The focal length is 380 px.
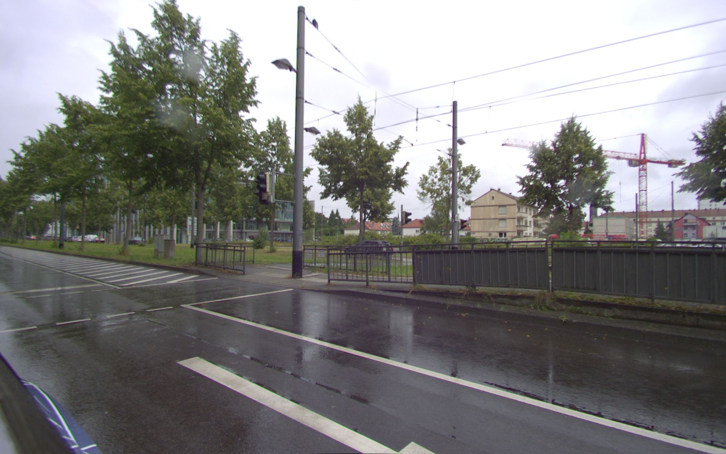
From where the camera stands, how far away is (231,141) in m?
15.0

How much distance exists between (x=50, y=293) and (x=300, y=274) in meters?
5.80

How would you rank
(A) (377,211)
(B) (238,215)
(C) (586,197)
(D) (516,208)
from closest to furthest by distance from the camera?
1. (C) (586,197)
2. (A) (377,211)
3. (B) (238,215)
4. (D) (516,208)

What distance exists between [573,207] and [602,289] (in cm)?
2476

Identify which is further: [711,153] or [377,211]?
[377,211]

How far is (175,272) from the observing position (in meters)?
11.8

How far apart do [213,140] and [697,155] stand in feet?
87.1

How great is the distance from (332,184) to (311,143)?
9.61 ft

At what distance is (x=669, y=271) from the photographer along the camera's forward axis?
220 inches

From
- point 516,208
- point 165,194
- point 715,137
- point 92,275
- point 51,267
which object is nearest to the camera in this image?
point 92,275

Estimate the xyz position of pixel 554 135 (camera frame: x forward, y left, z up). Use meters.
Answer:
(27.34, -14.25, 6.34)

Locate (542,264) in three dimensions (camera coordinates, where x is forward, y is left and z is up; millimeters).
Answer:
(6750, -3303, -671)

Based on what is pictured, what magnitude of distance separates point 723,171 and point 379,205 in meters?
25.1

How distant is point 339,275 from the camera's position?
10.4m

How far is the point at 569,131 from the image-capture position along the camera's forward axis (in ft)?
89.7

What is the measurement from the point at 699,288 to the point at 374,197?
32.9m

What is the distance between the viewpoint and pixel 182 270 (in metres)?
12.5

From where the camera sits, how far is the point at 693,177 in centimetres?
2319

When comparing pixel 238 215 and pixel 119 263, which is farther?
pixel 238 215

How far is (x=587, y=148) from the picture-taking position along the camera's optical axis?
25.9 metres

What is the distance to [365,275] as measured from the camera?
973 cm

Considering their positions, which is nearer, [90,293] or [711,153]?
[90,293]

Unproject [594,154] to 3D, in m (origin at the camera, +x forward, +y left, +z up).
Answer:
(26.76, -16.82, 4.88)
